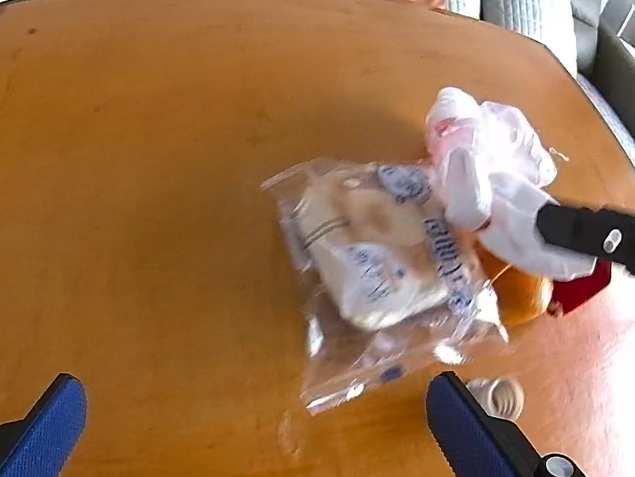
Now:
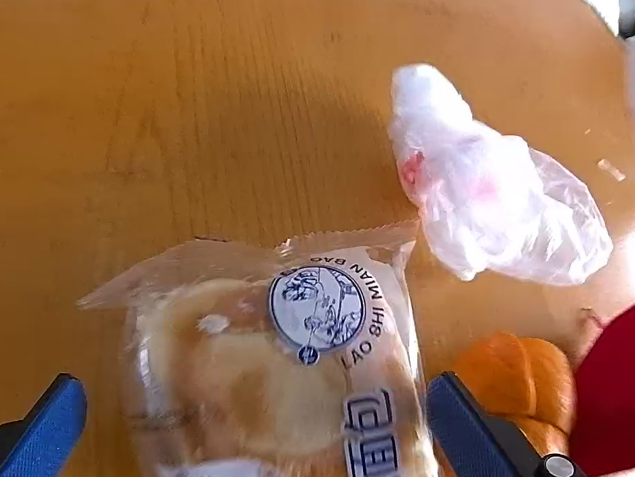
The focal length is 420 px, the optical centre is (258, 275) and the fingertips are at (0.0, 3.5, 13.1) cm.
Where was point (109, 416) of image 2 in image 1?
[264, 275]
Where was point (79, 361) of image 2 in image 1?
[238, 242]
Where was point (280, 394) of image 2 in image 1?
[392, 215]
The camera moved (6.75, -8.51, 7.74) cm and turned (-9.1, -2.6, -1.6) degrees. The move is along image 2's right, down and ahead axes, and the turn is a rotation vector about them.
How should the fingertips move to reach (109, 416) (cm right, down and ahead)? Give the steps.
Match in image 1: (264, 275)
Lens distortion: large, but it mostly cancels out here
Corrected for the turn = (264, 275) rotated by (9.1, 2.6, 1.6) degrees = (284, 208)
Disparity in y = 208 - 416 = -208 px
Pixels from centre = 208 - 275 = -67 px
Depth = (focal length · move down - pixels from centre · move ahead) / disparity = (420 · (-8.51) - (-67) · 7.74) / (-208) = (-3574.2 - (-518.58)) / (-208) = -3055.62 / (-208) = 14.7 cm
Right of the camera ≈ -5.7 cm
Down from the camera ≈ 5.4 cm
Offset = (right, down, depth) - fingertips = (-5.7, 5.4, 14.7) - (0.0, 3.5, 13.1) = (-5.7, 1.9, 1.6) cm
Between the fingers? no
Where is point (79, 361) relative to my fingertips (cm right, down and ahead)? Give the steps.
Match in image 1: (238, 242)
Lens distortion: large, but it mostly cancels out here
Corrected for the turn = (238, 242) rotated by (9.1, 2.6, 1.6) degrees = (259, 173)
Disparity in y = 173 - 361 = -188 px
Pixels from centre = 173 - 275 = -102 px
Depth = (focal length · move down - pixels from centre · move ahead) / disparity = (420 · (-8.51) - (-102) · 7.74) / (-188) = (-3574.2 - (-789.48)) / (-188) = -2784.72 / (-188) = 14.8 cm
Right of the camera ≈ -6.8 cm
Down from the camera ≈ 3.3 cm
Offset = (right, down, depth) - fingertips = (-6.8, 3.3, 14.8) - (0.0, 3.5, 13.1) = (-6.8, -0.2, 1.7) cm
Between the fingers? no
